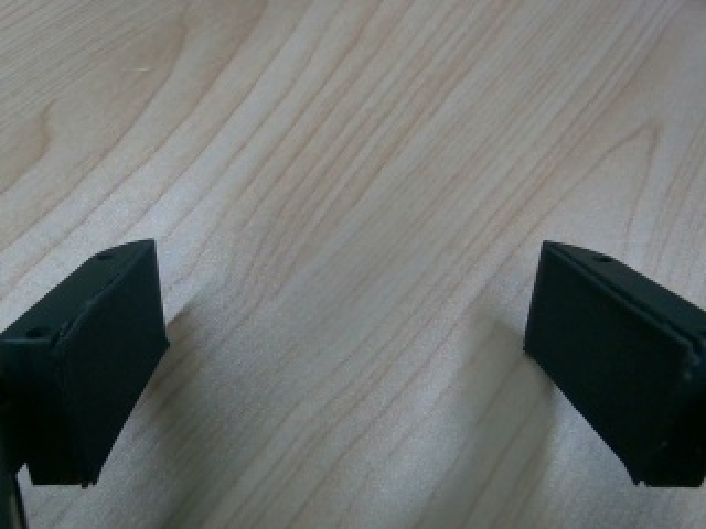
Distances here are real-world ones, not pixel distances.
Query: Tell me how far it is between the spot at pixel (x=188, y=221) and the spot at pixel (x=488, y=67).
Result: I'd say 0.098 m.
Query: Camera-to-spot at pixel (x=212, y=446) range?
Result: Looks like 0.091 m.
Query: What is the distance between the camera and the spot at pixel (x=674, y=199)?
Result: Estimated at 0.127 m.
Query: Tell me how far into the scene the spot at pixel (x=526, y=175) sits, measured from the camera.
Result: I'd estimate 0.127 m.
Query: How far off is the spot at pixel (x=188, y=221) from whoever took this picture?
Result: About 0.113 m from the camera.
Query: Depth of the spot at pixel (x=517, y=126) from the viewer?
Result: 0.134 m from the camera.
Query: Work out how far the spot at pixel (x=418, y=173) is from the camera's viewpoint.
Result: 0.125 m, roughly.
